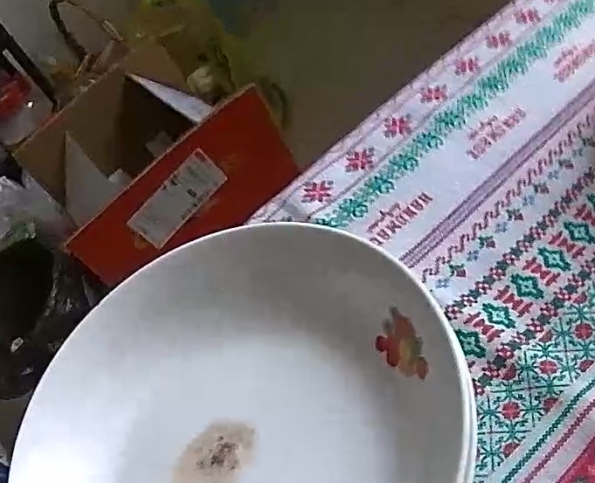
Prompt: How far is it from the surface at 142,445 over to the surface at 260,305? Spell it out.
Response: Eight centimetres

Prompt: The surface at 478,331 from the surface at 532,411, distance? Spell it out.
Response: Four centimetres

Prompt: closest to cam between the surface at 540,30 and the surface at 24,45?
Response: The surface at 540,30

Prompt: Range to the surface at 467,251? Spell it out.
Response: Twenty-seven centimetres

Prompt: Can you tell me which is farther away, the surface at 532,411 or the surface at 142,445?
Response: The surface at 142,445

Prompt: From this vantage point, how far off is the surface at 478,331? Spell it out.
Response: Twenty-four centimetres

